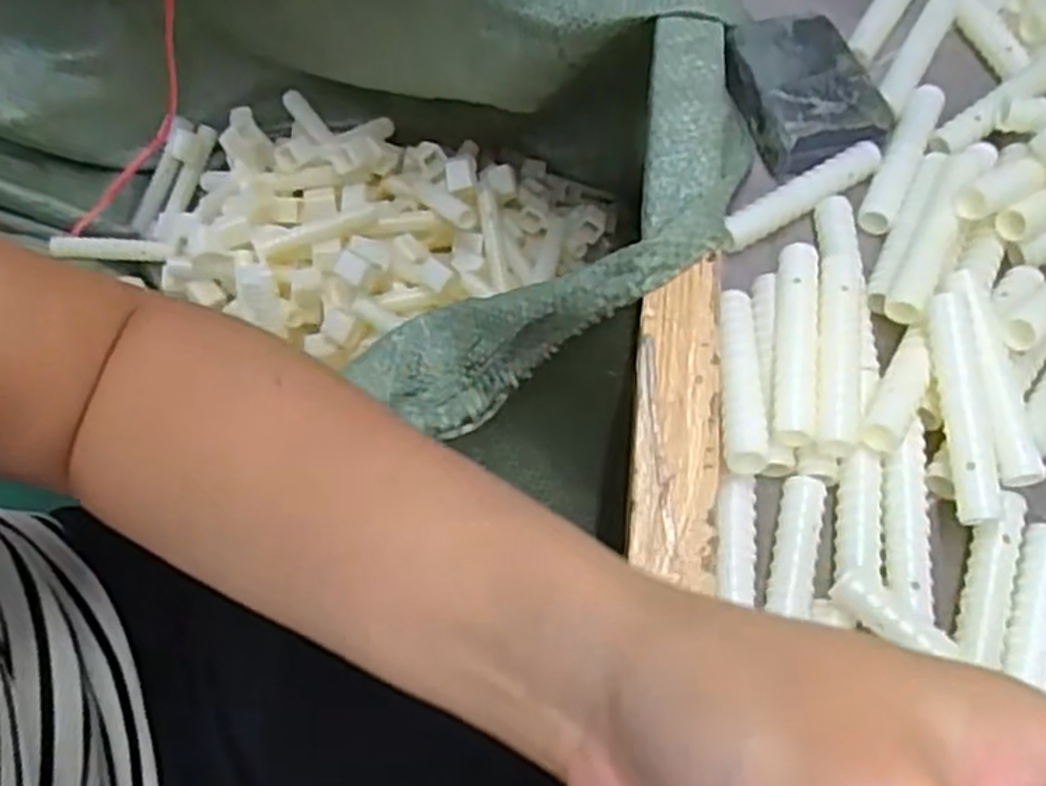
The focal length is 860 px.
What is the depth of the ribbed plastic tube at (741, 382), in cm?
30.2
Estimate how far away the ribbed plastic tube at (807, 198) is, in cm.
35.1
